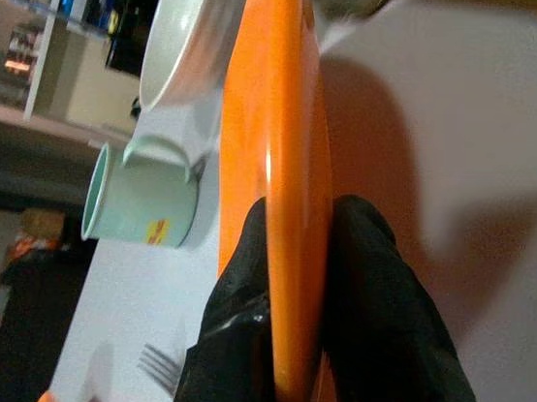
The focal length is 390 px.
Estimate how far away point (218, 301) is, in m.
0.066
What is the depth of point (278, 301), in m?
0.056
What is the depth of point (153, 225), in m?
0.315
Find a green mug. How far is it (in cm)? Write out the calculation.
Location: (141, 198)
Edge pixels: (137, 241), (146, 136)
Size in pixels = sqrt((146 - 137)^2 + (241 - 136)^2) = 105 px
Real size: about 8.4 cm
Distance = focal length * real size / size in pixels = 390 * 8.4 / 105 = 31.2 cm
